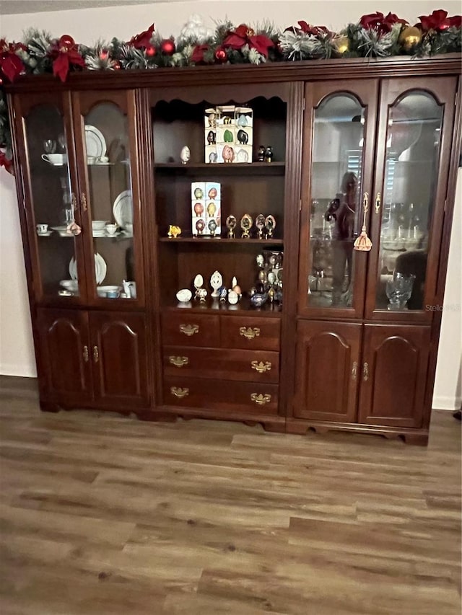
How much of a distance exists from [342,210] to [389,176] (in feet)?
0.90

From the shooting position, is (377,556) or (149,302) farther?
(149,302)

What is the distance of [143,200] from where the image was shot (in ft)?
8.13

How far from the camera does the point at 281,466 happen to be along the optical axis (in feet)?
7.71

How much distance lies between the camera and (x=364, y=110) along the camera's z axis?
2.21 meters

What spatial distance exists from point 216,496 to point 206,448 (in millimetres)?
403

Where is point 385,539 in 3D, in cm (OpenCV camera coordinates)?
(63, 94, 187)

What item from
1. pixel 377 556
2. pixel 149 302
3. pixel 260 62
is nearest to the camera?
pixel 377 556

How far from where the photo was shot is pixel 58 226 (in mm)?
2695

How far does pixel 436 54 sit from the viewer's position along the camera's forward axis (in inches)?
80.7

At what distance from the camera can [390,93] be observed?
2.14 meters

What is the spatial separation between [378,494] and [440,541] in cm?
33

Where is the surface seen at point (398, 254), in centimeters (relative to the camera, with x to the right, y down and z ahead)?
(86, -27, 238)

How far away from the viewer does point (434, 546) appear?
1.83m

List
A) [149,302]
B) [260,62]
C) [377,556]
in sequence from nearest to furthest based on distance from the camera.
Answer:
1. [377,556]
2. [260,62]
3. [149,302]

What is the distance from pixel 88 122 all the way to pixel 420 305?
1994 millimetres

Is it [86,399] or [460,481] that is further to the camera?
[86,399]

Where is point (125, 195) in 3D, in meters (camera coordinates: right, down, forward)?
(-0.59, -0.63, 2.57)

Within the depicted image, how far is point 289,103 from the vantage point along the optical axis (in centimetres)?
223

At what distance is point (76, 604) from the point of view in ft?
5.23

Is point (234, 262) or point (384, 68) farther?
point (234, 262)

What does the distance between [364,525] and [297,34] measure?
2.18 metres

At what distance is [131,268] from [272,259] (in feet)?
2.69
